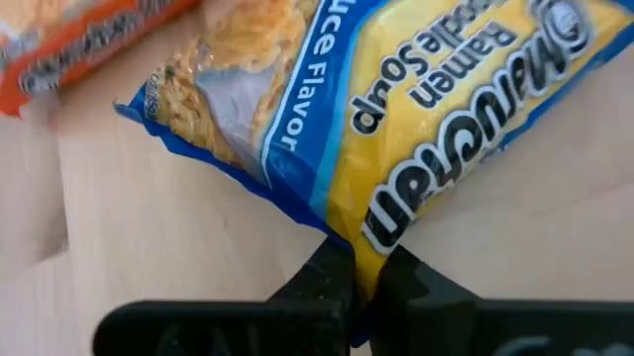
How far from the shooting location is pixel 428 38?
86 mm

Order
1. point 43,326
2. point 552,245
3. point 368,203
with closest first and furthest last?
point 368,203 < point 552,245 < point 43,326

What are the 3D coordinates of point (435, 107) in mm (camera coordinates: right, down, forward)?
(29, -18, 80)

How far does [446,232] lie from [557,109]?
66 millimetres

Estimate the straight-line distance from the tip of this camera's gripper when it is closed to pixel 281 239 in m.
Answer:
0.034

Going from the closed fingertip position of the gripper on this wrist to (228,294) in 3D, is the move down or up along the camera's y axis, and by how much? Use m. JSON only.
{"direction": "down", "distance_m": 0.028}

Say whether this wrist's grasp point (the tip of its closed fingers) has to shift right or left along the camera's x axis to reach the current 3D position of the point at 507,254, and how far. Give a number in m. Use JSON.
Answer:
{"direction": "right", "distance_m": 0.058}

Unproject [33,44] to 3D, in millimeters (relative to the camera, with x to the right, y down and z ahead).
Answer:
(-127, -60, 142)

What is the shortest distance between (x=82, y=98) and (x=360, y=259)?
17.5 cm

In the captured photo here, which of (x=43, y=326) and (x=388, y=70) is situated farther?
(x=43, y=326)

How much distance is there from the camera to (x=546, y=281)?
4.35 inches

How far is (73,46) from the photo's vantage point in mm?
149

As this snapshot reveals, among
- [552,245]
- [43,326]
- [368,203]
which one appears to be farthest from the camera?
[43,326]

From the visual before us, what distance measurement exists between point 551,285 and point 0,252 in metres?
0.240

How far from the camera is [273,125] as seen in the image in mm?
90

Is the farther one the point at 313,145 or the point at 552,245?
the point at 552,245

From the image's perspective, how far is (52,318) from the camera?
142 millimetres

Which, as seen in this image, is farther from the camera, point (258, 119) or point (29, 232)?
point (29, 232)

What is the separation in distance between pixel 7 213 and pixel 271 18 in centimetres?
16.8

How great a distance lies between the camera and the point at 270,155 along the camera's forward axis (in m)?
0.088

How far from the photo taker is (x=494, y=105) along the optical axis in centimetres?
8.2

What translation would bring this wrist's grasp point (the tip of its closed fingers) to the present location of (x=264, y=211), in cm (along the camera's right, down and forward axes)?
(-3.3, -0.5, 2.6)

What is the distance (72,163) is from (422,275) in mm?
175

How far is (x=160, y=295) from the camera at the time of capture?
0.443 feet

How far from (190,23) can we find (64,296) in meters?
0.145

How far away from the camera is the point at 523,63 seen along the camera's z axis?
0.084 metres

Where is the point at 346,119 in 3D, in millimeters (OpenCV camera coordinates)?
(7, -16, 84)
